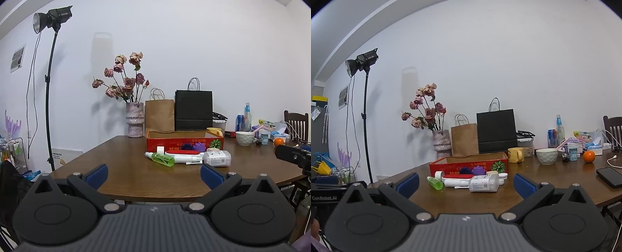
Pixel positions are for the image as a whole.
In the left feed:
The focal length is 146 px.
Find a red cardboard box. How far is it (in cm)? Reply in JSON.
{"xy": [183, 141], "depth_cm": 56.3}
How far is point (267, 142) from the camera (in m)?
0.679
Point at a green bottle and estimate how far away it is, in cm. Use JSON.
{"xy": [162, 159], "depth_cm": 46.9}
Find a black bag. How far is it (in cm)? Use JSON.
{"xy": [193, 111], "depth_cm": 93.9}
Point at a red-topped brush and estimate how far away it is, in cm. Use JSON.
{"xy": [183, 152], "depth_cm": 50.5}
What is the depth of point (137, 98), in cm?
106.0
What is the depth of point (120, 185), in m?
0.332
